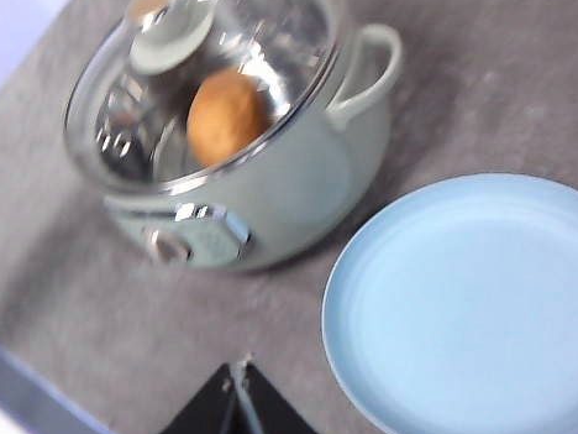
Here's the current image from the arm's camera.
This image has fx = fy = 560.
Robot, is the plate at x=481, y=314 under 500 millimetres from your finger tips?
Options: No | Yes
Yes

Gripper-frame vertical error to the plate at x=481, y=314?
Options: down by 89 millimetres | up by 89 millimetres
down by 89 millimetres

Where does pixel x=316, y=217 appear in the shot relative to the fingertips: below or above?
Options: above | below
above

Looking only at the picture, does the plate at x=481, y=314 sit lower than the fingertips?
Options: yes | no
no

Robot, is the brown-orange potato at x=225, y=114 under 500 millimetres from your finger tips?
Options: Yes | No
Yes

